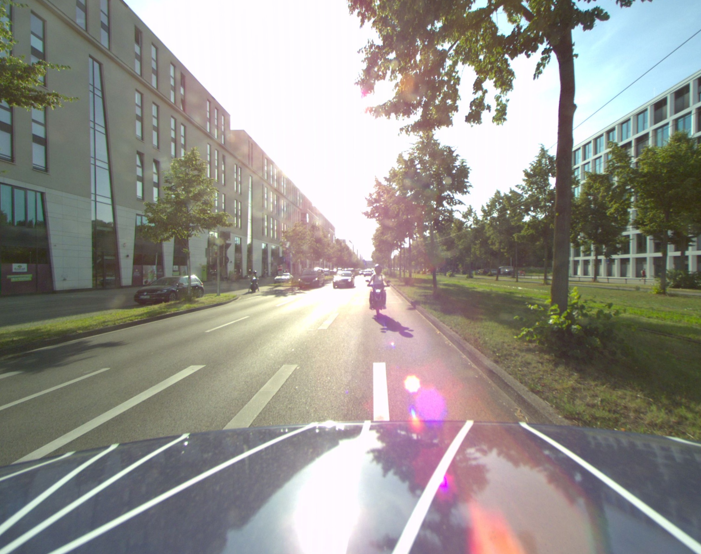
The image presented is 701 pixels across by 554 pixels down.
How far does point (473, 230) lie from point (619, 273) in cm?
2458

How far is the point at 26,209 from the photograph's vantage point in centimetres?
2046

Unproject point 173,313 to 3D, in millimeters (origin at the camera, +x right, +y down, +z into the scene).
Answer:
(-6718, 1400, 12077)

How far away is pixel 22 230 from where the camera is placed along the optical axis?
20309 millimetres

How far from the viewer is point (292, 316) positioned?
1138cm

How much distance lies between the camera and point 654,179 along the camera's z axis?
13.8 m

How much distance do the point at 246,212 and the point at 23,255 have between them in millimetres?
33814

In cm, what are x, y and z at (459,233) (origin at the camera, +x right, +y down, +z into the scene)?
(1659, -656, 4435)

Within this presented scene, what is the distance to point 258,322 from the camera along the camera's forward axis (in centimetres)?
1037

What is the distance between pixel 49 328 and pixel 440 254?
5947 cm

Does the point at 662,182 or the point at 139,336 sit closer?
the point at 139,336

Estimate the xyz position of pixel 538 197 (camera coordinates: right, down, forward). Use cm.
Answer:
(1459, -616, 2236)

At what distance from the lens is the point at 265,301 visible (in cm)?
1757

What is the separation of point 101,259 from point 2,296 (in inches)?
277

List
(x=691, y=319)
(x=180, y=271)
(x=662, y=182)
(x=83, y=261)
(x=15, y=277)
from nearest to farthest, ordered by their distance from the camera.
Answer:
1. (x=691, y=319)
2. (x=662, y=182)
3. (x=15, y=277)
4. (x=83, y=261)
5. (x=180, y=271)

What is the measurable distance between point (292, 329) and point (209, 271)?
37.0 metres

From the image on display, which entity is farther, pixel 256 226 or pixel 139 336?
pixel 256 226

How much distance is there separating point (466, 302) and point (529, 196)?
1789 cm

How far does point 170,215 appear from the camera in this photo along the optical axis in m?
15.3

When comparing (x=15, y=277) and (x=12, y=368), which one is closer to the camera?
(x=12, y=368)

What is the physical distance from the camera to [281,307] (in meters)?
14.6

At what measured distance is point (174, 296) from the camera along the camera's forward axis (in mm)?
16786

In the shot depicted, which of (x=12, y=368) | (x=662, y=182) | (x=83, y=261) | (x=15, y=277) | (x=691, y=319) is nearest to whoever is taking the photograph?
(x=12, y=368)
